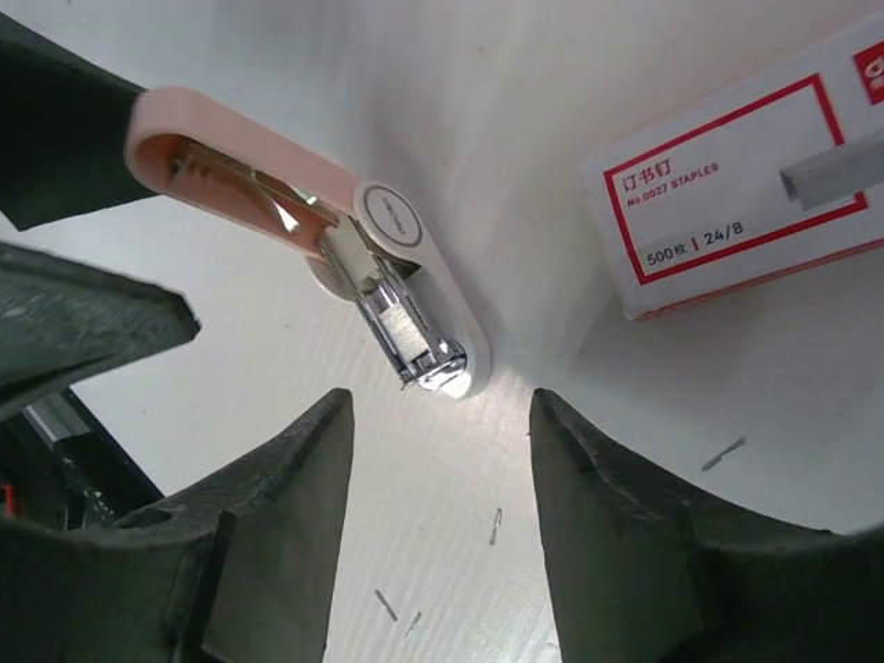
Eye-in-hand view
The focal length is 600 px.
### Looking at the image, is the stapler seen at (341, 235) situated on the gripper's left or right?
left

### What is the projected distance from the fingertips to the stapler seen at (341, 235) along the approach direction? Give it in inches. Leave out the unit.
1.8

